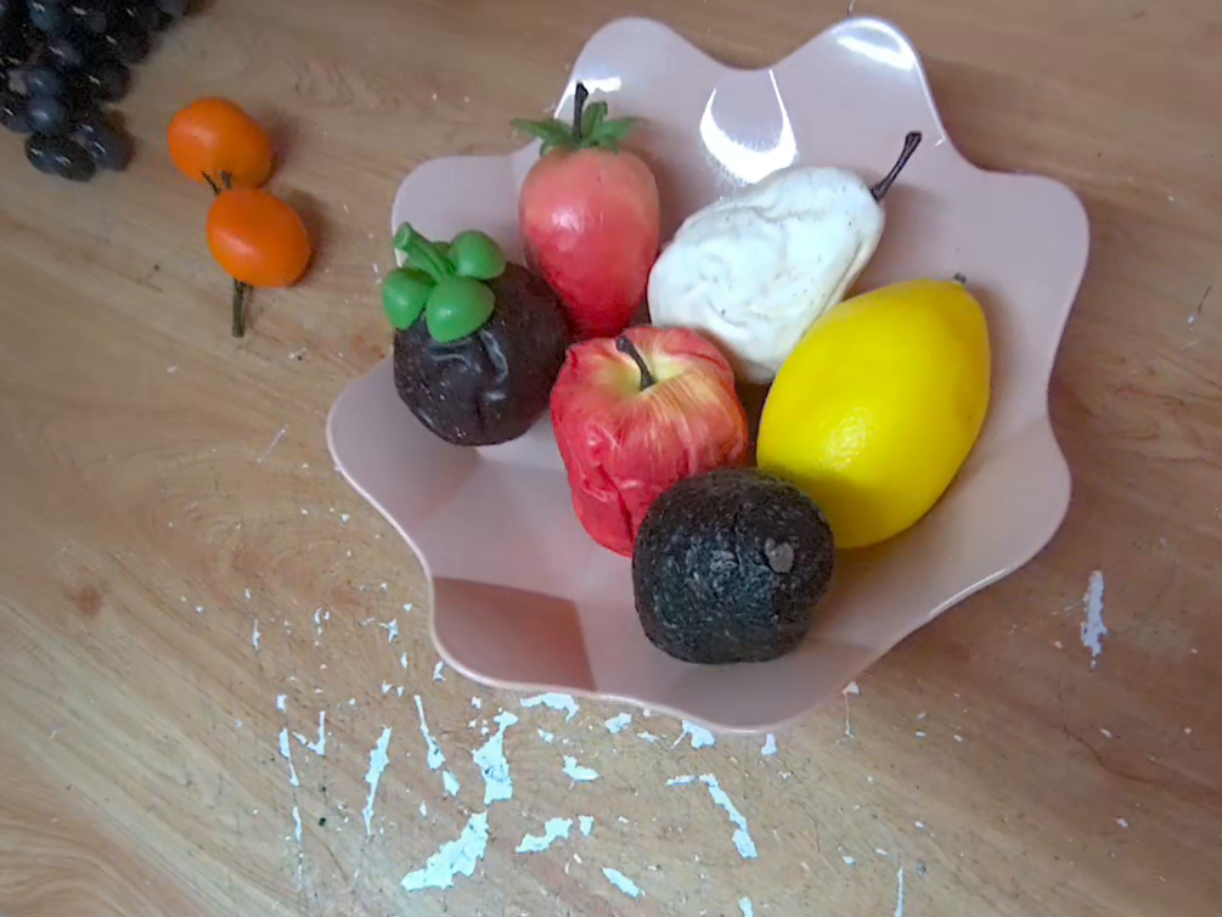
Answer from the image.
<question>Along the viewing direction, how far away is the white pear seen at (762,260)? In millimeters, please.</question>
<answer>268 millimeters</answer>
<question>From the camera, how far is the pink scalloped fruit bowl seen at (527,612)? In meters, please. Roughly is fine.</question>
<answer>0.28 meters</answer>
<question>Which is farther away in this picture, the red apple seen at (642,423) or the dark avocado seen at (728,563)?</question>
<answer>the red apple</answer>
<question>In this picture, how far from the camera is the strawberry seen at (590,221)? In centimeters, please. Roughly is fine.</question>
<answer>28 centimeters</answer>
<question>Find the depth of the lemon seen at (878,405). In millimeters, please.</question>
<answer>241 millimeters</answer>
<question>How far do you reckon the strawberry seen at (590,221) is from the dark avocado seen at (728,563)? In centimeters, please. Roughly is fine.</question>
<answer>14 centimeters</answer>
